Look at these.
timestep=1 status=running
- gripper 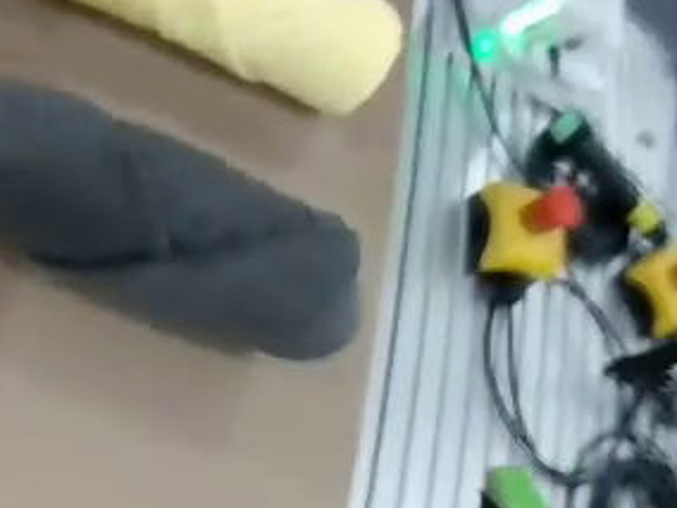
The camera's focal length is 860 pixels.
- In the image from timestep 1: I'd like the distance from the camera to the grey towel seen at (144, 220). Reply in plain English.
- Its depth is about 38.8 cm.
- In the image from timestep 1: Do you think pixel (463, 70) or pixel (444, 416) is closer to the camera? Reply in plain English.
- Pixel (444, 416), by the look of it.
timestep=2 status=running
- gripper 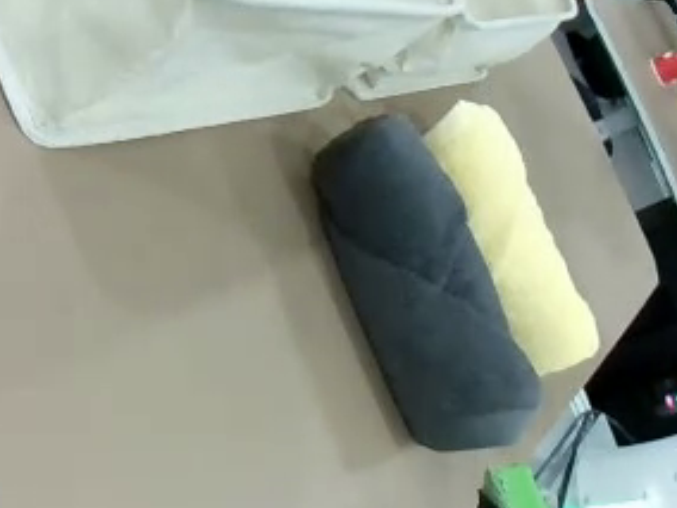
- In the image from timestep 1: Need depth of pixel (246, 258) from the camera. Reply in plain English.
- Close to 40.6 cm.
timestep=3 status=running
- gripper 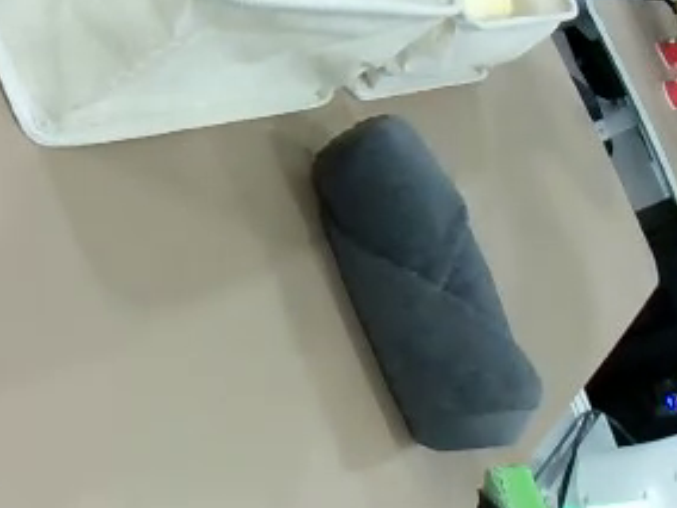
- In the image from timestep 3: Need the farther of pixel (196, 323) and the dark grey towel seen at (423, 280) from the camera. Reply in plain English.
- The dark grey towel seen at (423, 280), it's more distant.
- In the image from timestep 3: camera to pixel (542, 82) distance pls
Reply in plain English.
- 104.7 cm or so.
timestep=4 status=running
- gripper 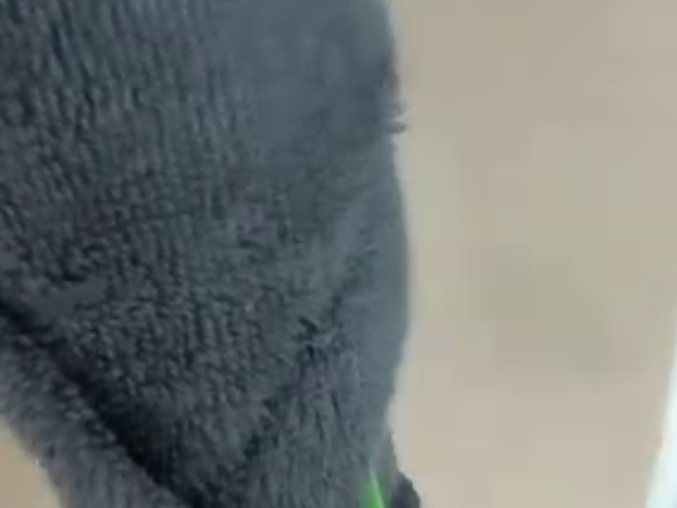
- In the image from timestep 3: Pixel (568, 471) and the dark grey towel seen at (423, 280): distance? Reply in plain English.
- That's roughly 62.7 cm.
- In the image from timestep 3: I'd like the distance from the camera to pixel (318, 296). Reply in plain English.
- Roughly 54.4 cm from the viewpoint.
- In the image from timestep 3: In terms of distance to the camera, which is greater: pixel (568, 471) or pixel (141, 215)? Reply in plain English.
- Pixel (568, 471), I'd say.
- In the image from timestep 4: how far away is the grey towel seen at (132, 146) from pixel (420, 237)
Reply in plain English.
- I'd say 26.6 cm.
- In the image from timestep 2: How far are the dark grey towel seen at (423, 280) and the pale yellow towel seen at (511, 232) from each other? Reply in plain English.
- Looks like 16.4 cm.
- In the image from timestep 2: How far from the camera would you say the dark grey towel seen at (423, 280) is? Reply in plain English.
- Maybe 52.4 cm.
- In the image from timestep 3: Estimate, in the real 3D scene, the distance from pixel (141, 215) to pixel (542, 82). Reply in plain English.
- About 72.1 cm apart.
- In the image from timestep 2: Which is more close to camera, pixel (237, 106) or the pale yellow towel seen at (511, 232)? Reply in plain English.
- Pixel (237, 106) is closer.
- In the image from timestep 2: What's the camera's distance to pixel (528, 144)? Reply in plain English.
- About 92.4 cm from the camera.
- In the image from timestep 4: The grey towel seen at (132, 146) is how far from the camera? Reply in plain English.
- Estimated at 9.1 cm.
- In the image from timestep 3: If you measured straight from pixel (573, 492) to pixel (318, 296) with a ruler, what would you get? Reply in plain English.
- approx 63.8 cm
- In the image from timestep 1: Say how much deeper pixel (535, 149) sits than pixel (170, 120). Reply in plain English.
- by 39.5 cm
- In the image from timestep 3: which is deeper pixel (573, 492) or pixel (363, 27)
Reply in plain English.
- Farther: pixel (573, 492)
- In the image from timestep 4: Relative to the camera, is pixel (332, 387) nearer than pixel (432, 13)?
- Yes
